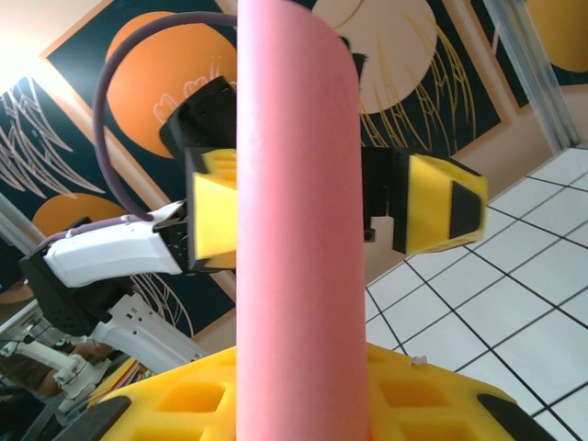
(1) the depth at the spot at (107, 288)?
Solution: It's 454 millimetres away.
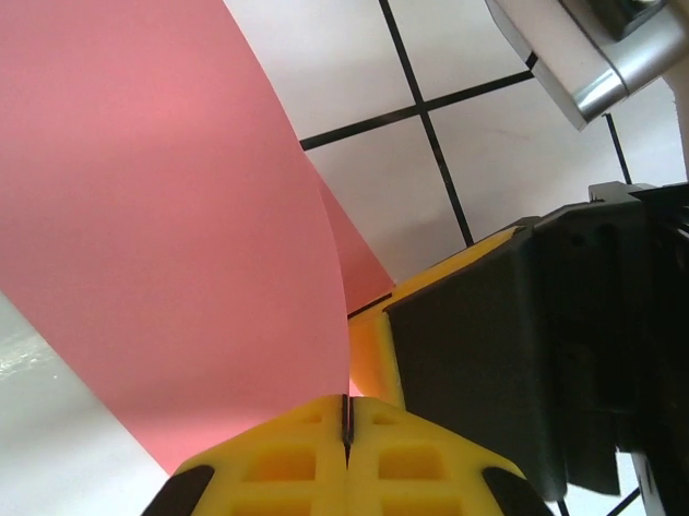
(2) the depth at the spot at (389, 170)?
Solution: It's 161 millimetres away.
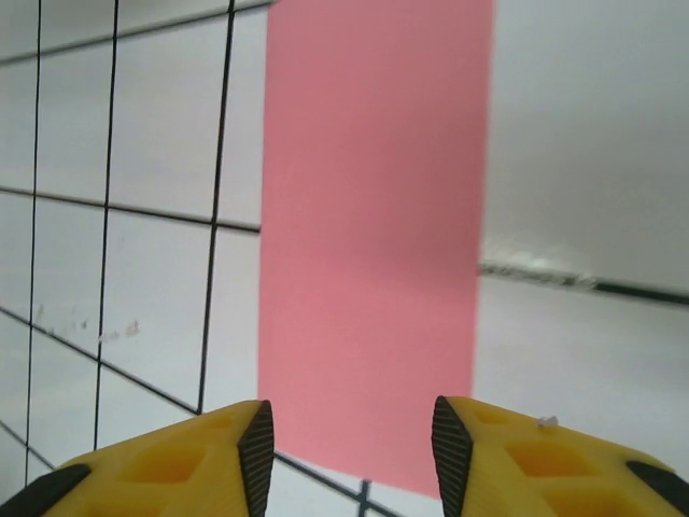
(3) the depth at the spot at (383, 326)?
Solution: It's 162 millimetres away.
